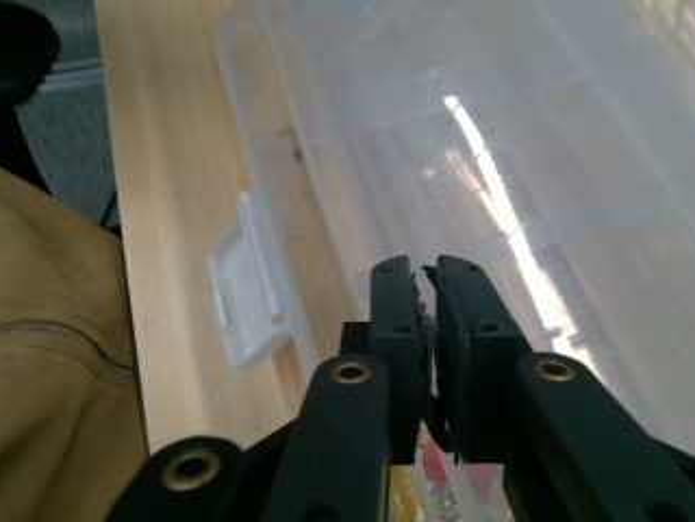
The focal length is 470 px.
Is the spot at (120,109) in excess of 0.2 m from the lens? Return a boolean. true
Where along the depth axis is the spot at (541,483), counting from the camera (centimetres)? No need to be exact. 6 cm
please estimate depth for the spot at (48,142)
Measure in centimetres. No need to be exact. 114 cm
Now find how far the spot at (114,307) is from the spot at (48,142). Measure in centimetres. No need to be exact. 105 cm
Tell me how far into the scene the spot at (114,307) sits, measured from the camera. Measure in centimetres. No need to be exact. 29 cm
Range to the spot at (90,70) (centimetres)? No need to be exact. 126 cm
